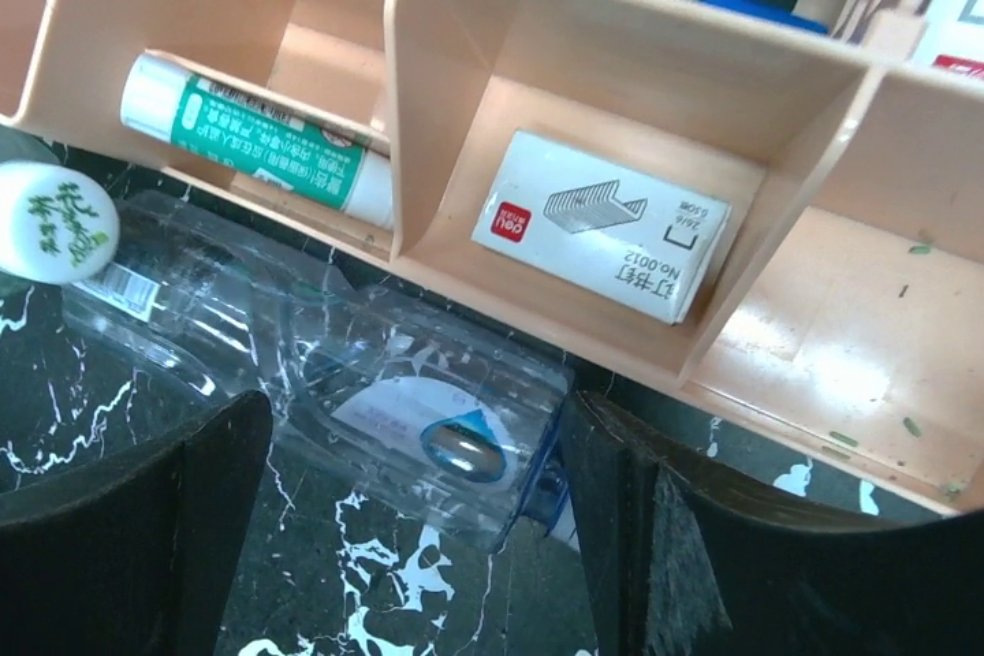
### Swiping the green label seen at (x=230, y=129) toward the gripper: left or right, from the camera's view?
Right.

### Coming at the red label seen at (x=511, y=219) from the side opposite the green label seen at (x=230, y=129): is that the right or left in the camera image?
Right.

